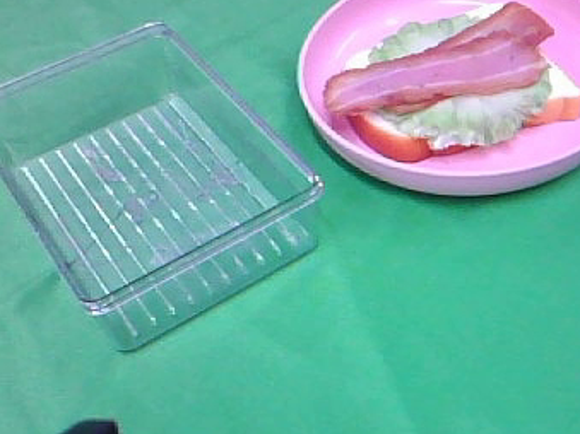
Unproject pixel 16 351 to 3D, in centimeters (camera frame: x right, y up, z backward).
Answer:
(-13.9, -6.9, -45.0)

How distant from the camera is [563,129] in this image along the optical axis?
506mm

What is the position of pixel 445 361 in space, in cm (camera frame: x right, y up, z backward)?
(7.7, -7.2, -41.0)

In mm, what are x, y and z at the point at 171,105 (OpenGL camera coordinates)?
(-76, 73, -570)

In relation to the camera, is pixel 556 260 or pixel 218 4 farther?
pixel 218 4

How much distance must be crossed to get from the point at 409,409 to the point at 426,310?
59 millimetres

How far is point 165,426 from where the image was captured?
408 millimetres

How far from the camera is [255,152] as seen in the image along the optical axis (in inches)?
19.61

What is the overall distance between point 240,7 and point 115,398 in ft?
1.088

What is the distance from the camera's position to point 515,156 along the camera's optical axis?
493mm

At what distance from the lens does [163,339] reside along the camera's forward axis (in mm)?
443

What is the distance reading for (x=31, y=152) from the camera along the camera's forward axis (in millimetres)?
552

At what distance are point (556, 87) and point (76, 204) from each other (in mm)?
296

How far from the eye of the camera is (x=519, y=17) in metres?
0.533

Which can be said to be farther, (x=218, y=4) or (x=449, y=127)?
(x=218, y=4)

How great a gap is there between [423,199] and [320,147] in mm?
78

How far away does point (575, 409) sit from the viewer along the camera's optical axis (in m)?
0.384

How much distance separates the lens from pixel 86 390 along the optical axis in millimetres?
428

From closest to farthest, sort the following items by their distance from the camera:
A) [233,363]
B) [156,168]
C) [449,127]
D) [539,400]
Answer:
1. [539,400]
2. [233,363]
3. [449,127]
4. [156,168]

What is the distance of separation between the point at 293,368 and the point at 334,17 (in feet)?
0.842

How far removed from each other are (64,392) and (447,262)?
207mm

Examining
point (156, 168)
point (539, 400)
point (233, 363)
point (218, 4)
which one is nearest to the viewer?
point (539, 400)
